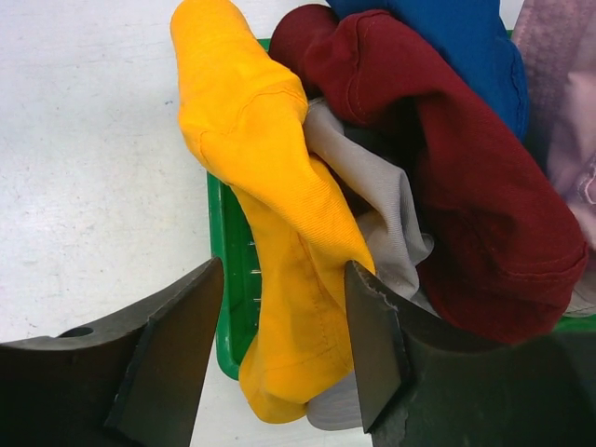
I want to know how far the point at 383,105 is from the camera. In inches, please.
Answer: The point at 383,105 is at a depth of 5.8 inches.
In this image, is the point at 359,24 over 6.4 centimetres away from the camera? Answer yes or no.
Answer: yes
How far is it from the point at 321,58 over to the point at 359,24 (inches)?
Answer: A string stretched from the point at 321,58 to the point at 359,24 would measure 1.0 inches.
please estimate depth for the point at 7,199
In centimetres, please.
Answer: The z-distance from the camera to the point at 7,199 is 31.4 centimetres.
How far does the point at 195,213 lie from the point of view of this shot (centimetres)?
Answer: The z-distance from the camera to the point at 195,213 is 32.1 centimetres.
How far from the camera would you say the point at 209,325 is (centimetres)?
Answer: In camera coordinates, the point at 209,325 has a depth of 12.9 centimetres.
